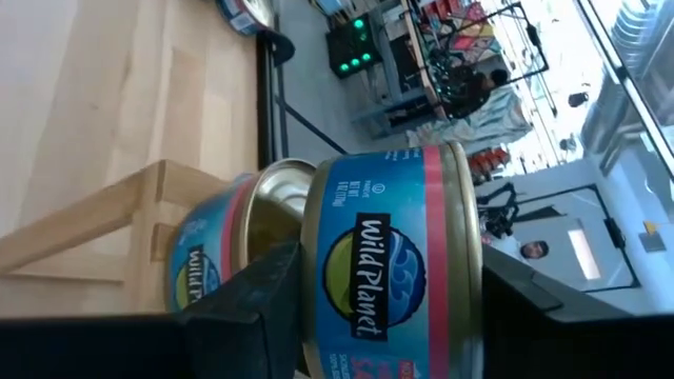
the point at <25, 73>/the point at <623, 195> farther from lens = the point at <623, 195>
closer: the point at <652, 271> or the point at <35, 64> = the point at <35, 64>
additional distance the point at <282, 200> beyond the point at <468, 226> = 47 mm
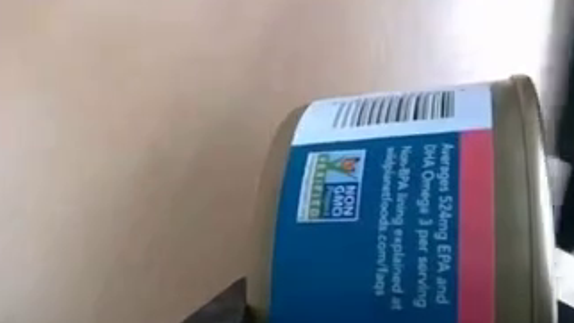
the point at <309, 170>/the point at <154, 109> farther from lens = the point at <154, 109>
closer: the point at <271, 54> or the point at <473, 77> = the point at <271, 54>
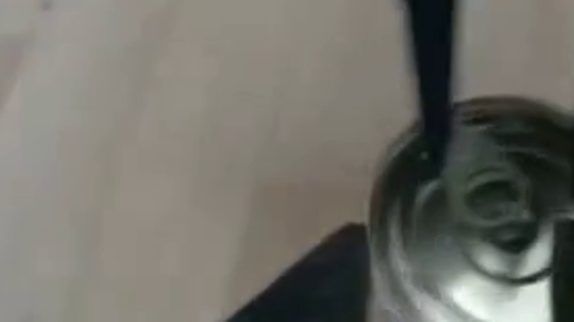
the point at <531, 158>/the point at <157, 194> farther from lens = the point at <157, 194>
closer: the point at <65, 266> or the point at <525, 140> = the point at <525, 140>
